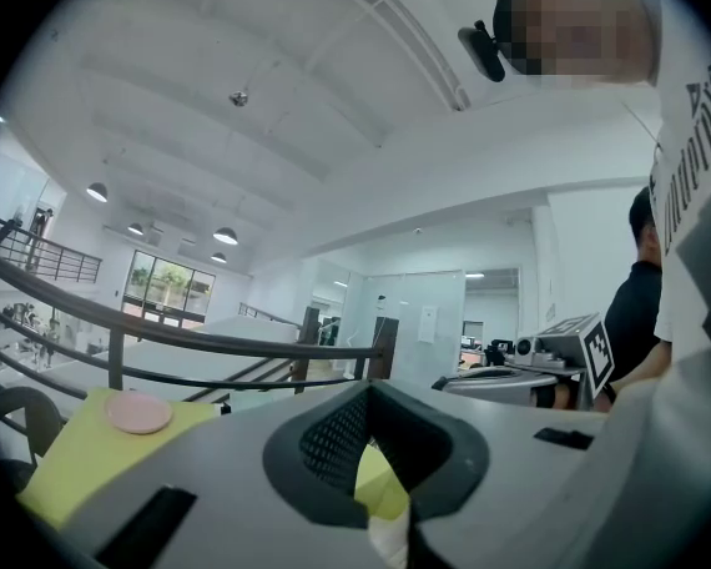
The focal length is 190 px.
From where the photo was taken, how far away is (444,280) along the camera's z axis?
327.6 cm

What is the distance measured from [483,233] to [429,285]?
139.1 centimetres

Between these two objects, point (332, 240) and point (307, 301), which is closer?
point (332, 240)

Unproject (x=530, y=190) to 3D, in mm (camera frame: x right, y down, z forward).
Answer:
(1137, -624, 848)

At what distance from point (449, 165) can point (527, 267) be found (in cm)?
211.7

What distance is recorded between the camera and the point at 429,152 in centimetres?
158.3

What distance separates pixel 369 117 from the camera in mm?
2000

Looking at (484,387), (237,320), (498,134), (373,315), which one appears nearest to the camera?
(484,387)

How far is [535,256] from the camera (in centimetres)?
210.7

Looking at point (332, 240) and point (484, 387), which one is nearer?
point (484, 387)

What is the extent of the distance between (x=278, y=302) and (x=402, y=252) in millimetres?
3010

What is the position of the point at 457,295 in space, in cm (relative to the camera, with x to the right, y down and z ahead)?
(179.0, 19.4, 302.4)

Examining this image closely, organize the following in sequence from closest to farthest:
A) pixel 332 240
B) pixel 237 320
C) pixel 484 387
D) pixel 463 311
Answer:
pixel 484 387 < pixel 237 320 < pixel 332 240 < pixel 463 311

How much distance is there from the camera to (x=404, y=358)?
3437 millimetres

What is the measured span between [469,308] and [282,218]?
6669 mm

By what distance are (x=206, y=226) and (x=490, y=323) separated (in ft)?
33.094

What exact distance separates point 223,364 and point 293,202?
12.349 feet

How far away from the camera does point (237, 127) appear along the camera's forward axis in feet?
7.503

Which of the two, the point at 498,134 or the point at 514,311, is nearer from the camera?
the point at 498,134

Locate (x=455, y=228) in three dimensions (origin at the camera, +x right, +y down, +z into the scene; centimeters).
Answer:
(194.7, -109.1, 326.4)

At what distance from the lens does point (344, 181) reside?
2.705 meters

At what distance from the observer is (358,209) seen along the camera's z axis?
2218 millimetres

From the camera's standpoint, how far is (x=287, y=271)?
13.632ft
